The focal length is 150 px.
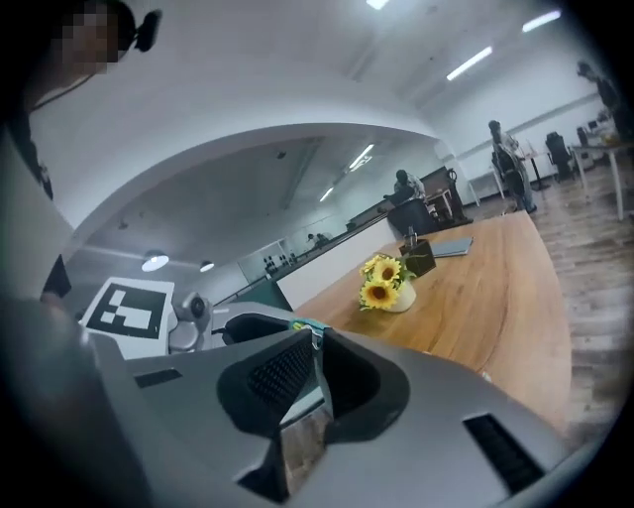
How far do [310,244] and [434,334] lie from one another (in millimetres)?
4450

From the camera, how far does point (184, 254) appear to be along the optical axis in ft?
10.621

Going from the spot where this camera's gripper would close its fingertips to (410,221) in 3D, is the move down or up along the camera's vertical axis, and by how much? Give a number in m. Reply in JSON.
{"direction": "up", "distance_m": 0.364}

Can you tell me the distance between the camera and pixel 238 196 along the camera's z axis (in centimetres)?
308.5

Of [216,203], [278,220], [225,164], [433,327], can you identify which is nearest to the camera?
[433,327]

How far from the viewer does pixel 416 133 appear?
2257mm

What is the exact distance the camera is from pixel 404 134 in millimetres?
2180

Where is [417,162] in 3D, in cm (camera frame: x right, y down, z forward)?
(292.5, -272.0, 354.5)

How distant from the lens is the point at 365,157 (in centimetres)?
399.6

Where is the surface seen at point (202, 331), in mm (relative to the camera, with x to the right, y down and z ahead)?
(-103, 69, 105)

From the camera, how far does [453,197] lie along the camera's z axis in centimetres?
154.5

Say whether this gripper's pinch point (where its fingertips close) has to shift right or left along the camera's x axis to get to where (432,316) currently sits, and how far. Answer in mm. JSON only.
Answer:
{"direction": "right", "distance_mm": 294}

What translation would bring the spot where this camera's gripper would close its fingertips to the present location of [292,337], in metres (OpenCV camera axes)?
(-0.010, 0.003, -0.015)

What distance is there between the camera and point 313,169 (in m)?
3.615

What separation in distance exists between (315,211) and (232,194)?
8.629ft

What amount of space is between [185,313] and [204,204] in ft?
11.624

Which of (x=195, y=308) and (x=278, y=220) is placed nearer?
(x=195, y=308)

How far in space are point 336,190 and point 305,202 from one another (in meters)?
1.155

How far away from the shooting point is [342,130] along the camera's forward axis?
5.032 feet

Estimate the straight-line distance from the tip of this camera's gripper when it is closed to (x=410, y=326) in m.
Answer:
0.348

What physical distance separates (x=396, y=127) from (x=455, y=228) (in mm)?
2373

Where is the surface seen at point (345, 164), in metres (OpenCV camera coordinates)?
(0.793, -2.680, 4.036)

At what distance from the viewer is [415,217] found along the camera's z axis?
1297 millimetres

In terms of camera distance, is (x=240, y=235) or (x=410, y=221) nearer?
(x=410, y=221)

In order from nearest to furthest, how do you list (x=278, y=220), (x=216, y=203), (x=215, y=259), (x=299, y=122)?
(x=299, y=122) → (x=216, y=203) → (x=215, y=259) → (x=278, y=220)

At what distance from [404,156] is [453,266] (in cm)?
493.9

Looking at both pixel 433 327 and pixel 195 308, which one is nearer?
pixel 195 308
